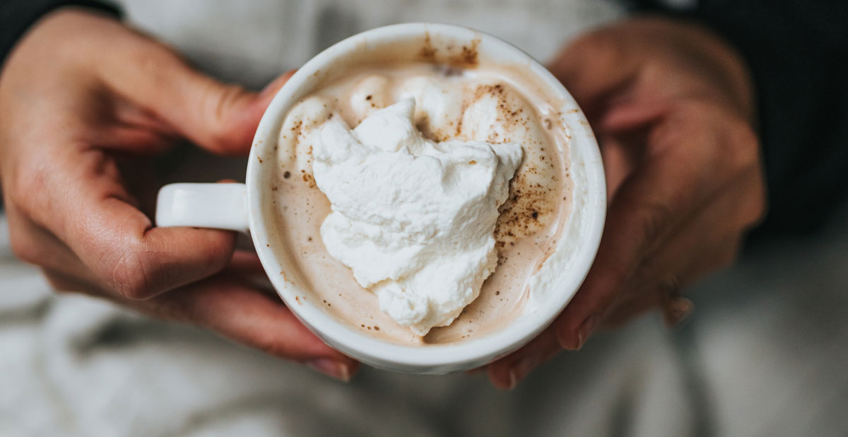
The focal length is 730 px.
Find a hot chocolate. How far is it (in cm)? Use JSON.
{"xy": [439, 120], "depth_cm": 20.2}
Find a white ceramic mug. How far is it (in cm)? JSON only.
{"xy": [275, 264], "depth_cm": 18.8}
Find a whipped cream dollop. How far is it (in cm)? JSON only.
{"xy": [411, 211], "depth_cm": 18.0}
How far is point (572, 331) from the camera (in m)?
0.225
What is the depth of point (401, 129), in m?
0.186
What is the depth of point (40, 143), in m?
0.235
